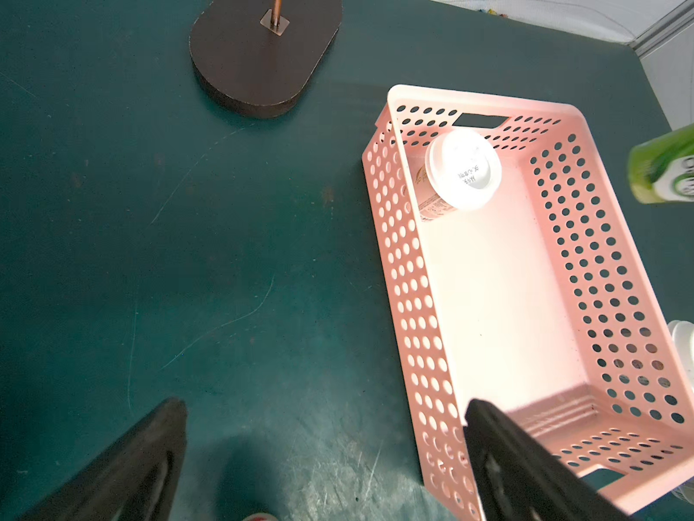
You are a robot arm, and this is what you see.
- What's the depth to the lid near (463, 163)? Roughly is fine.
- 27 cm.
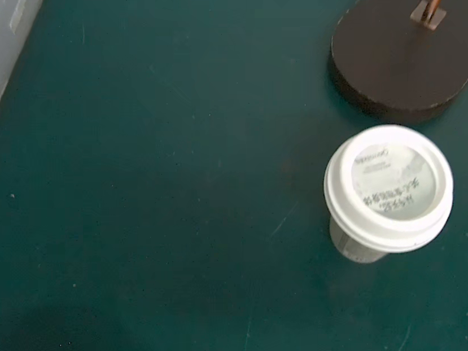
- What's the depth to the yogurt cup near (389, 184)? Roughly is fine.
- 22 cm.
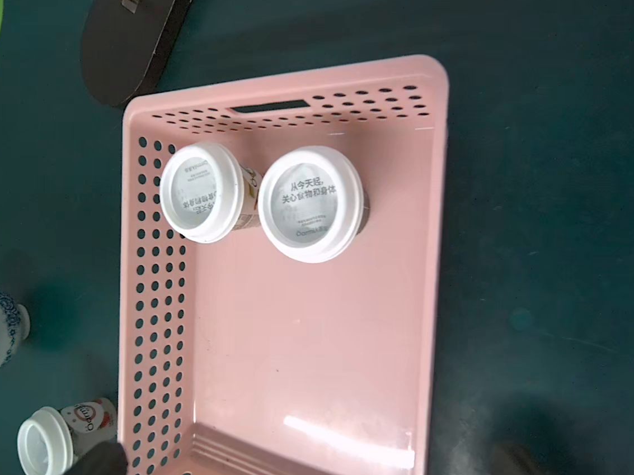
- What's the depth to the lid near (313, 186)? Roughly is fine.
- 24 cm.
